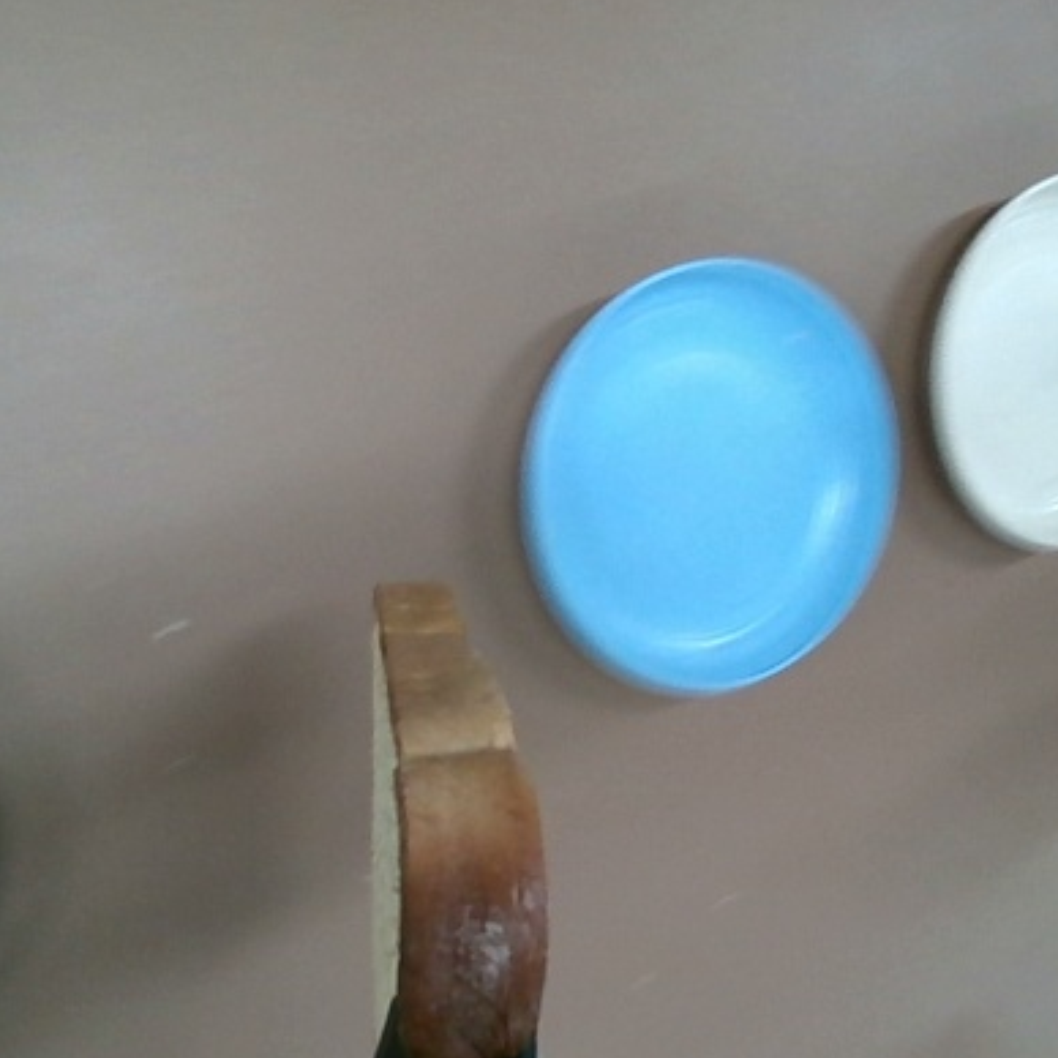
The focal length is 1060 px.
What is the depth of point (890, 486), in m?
0.548
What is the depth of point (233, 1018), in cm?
47.9
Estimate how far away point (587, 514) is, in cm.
48.3
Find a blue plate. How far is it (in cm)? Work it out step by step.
Location: (715, 451)
Edges: (708, 260), (708, 691)
Span in the image = 691 - 260 = 431 px
Actual span: about 20.0 cm
Distance = focal length * actual span / span in the image = 1060 * 20.0 / 431 = 49.2 cm
